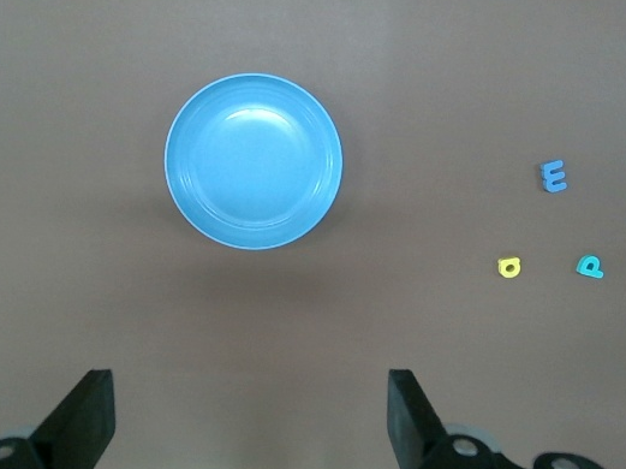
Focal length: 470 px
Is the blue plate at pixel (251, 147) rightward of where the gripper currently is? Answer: no
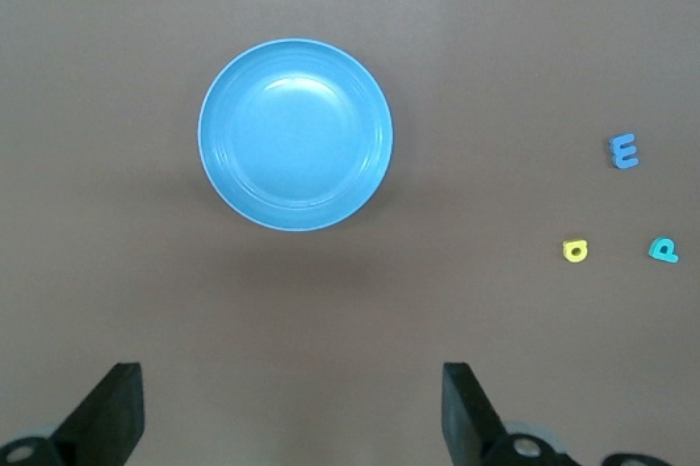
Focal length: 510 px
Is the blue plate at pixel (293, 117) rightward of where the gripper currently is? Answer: no
